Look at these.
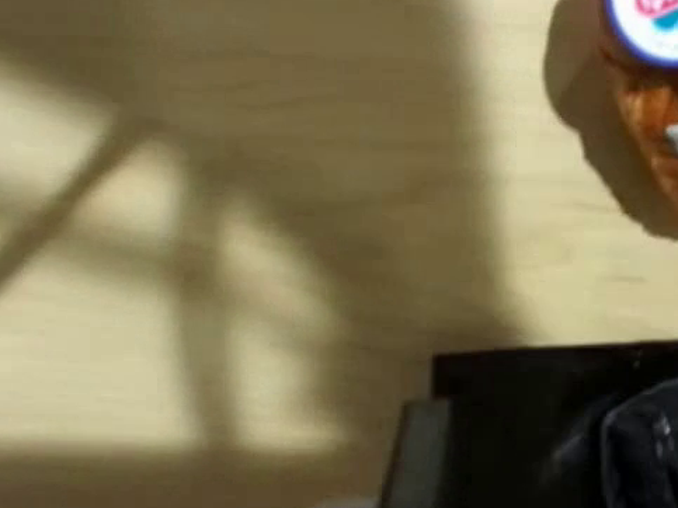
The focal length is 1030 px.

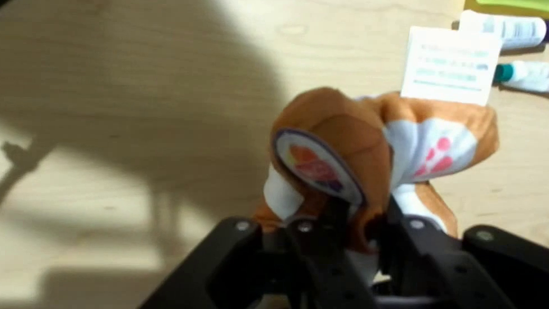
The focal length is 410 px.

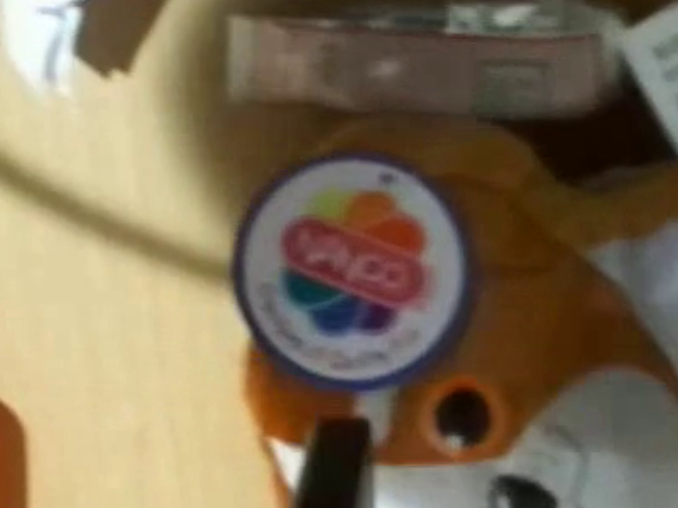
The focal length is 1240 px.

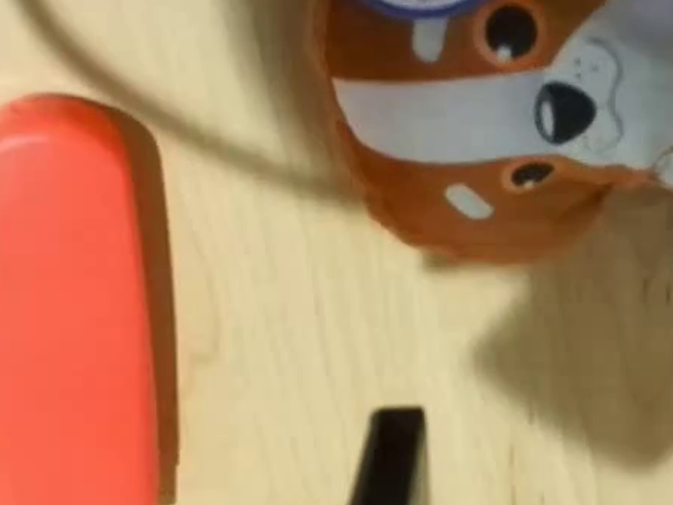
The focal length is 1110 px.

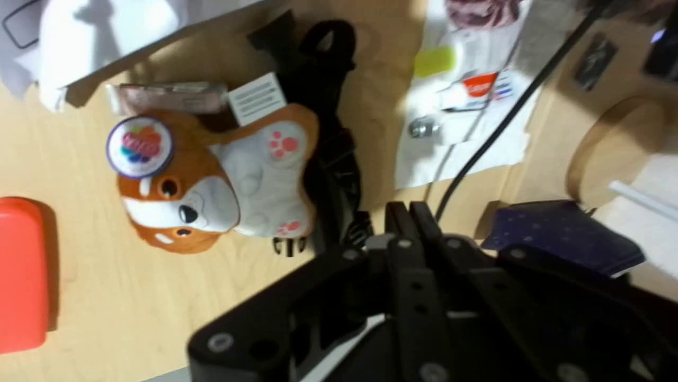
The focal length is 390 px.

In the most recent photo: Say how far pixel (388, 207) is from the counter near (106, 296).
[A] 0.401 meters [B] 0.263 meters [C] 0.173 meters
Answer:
B
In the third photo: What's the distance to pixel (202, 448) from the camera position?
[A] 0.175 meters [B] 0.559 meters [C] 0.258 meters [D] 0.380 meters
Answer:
C
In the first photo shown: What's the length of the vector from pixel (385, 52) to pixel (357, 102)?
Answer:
0.017 meters
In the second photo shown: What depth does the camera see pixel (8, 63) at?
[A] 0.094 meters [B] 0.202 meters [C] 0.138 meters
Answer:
B
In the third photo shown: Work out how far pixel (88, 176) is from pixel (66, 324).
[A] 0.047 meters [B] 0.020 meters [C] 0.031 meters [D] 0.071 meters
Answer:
C
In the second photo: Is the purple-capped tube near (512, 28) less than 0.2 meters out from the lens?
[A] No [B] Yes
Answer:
A
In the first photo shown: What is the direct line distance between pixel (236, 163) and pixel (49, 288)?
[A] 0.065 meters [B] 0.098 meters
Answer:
A
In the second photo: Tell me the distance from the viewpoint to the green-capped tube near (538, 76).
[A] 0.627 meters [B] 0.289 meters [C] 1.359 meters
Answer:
B
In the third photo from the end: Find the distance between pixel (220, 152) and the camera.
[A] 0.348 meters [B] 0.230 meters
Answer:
B
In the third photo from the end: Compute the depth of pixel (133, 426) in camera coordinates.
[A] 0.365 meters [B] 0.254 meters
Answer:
B
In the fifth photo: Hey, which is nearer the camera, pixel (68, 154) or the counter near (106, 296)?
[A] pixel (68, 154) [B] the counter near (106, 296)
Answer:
A
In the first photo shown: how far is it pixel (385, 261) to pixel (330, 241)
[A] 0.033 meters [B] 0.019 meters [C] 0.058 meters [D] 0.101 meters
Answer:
B
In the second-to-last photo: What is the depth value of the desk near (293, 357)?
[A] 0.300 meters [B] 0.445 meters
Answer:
A
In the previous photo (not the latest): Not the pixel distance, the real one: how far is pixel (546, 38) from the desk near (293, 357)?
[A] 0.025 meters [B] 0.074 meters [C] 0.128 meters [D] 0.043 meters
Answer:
C
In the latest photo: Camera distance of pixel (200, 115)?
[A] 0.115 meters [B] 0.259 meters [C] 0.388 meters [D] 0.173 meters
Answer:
B
